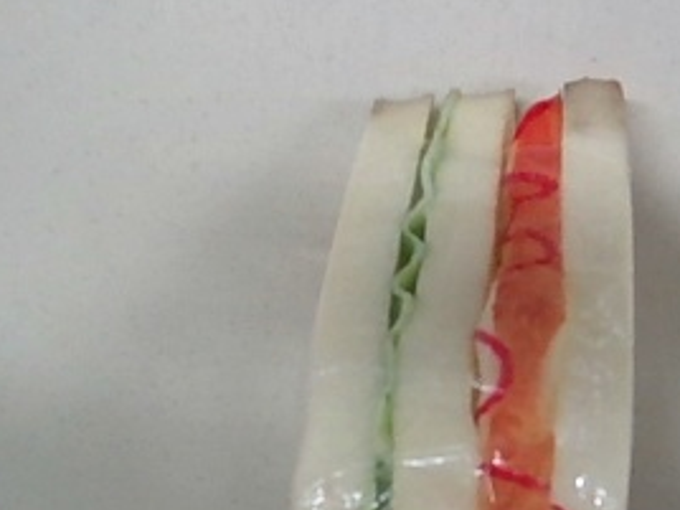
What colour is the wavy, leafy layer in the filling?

Light green

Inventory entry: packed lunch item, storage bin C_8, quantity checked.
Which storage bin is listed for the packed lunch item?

Bin C_8

Guess how far the spot at [11, 326] is from the lens. (in cm)

The camera is 23.1 centimetres from the spot at [11, 326].

Looking at this photo, would you say the sandwich at [468, 452] is nearer to the camera than the spot at pixel [234, 475]?

Yes

How far away does the spot at pixel [308, 29] sit from the point where this was shot in cm?

It's roughly 20.4 centimetres from the lens.

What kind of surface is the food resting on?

It is on a plain, light grey surface.

Give me the direct distance from the spot at pixel [397, 437] to the spot at pixel [308, 29]. (in cm)

It's about 9.6 centimetres.

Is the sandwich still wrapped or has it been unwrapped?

It is still wrapped in clear plastic.

